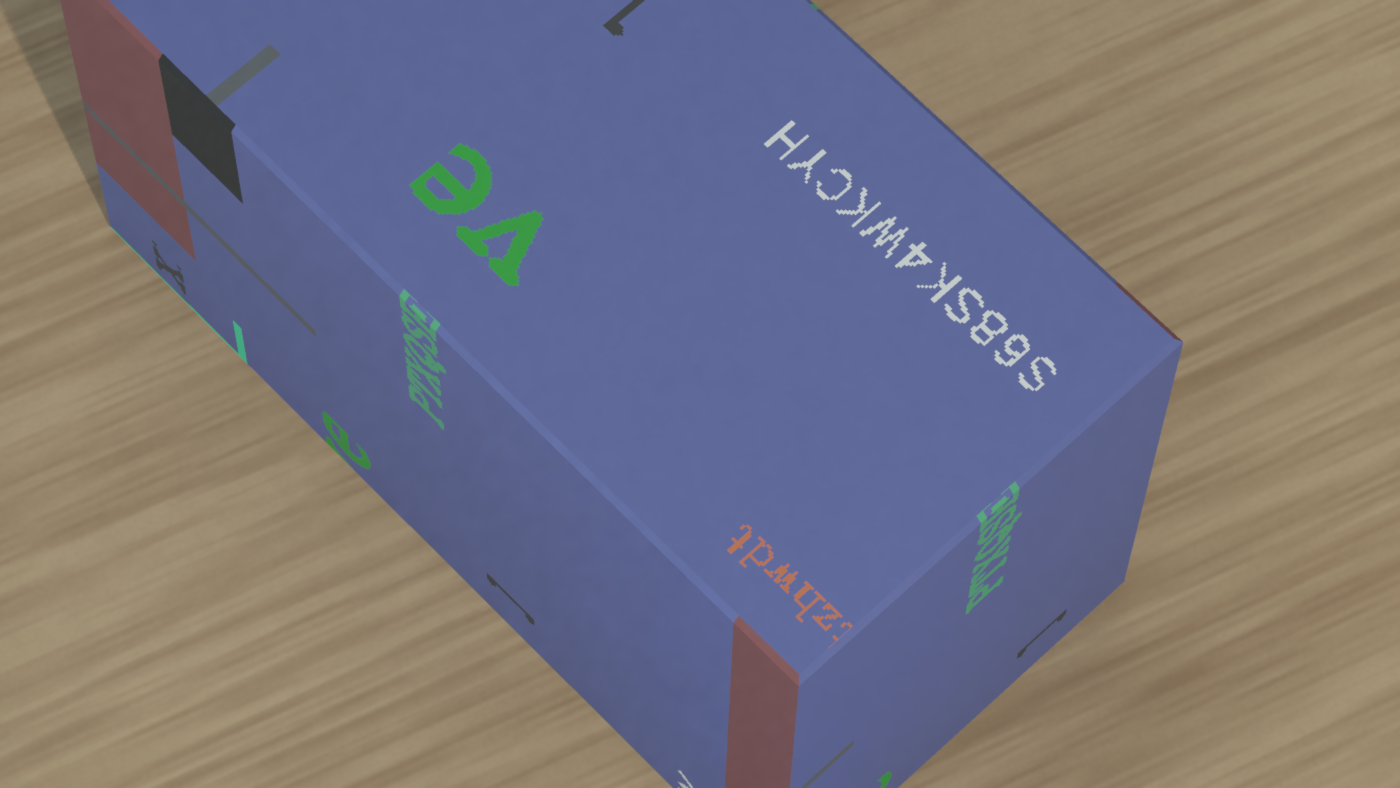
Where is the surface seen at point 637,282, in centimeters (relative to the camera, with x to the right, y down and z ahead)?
(-0.7, -1.3, 55.7)

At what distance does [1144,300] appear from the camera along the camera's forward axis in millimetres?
640

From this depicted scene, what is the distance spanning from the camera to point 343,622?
24.41 inches

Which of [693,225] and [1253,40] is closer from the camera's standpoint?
[693,225]

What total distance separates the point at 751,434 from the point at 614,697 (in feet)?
0.213

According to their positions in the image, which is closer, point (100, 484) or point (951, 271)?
point (951, 271)

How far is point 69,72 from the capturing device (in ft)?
2.141

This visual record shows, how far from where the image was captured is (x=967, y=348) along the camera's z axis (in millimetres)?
554

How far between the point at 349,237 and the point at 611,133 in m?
0.033

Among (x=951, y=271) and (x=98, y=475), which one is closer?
(x=951, y=271)

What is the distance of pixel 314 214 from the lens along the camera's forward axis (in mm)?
562

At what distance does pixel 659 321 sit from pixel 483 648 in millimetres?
79

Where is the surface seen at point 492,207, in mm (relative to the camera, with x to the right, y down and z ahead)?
(-24, -22, 561)

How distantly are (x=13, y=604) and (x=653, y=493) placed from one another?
113 mm

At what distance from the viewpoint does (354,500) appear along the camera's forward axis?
2.057ft

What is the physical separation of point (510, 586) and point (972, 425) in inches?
3.19

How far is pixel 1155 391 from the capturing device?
563 millimetres

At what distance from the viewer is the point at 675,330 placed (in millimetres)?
555

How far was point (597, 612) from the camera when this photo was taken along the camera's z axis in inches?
22.92

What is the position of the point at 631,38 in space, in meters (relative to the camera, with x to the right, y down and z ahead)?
(-0.008, -0.042, 0.571)

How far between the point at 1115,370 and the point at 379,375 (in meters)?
0.093
